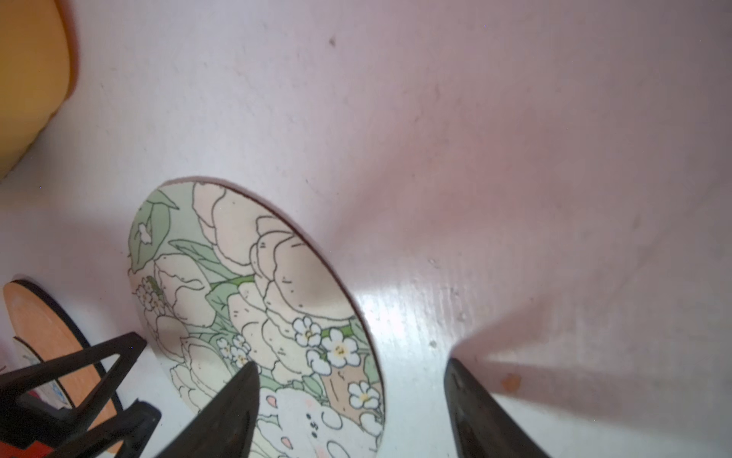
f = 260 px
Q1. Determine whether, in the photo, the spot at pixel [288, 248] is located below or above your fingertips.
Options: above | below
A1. above

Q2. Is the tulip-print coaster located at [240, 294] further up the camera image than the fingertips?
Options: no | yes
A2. yes

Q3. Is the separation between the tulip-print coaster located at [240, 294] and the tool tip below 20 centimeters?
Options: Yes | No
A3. Yes

